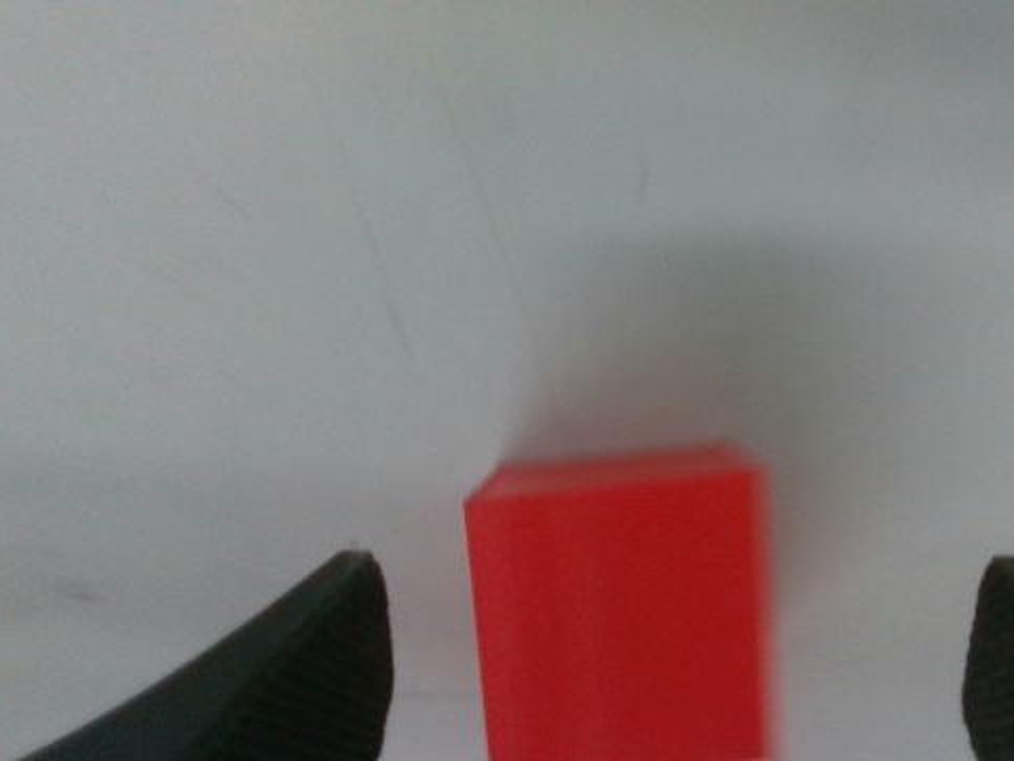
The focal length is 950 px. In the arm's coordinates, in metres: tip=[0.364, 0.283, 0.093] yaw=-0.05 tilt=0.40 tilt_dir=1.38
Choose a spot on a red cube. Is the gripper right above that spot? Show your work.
Red cube: pixel (653, 622)
Going straight down, the gripper lands at: (643, 592)
Offset right in the picture ≈ 0.002 m
Offset up in the picture ≈ -0.005 m
Picture right, in the arm's axes = (cos(yaw), sin(yaw)) = (cos(-0.05), sin(-0.05)) = (0.999, -0.050)
Picture up, in the arm's axes = (-sin(yaw), cos(yaw)) = (0.050, 0.999)
Move = offset right × picture right + offset up × picture up = 0.002 × (0.999, -0.050) + (-0.005) × (0.050, 0.999) = (0.002, -0.005) m
Target = tip + move = (0.364, 0.283) + (0.002, -0.005) = (0.366, 0.278) m
Length of the move = √(0.002² + (-0.005)²) = 0.005 m
Lined up (within 0.02 m)? 0.005 < 0.02, so yes
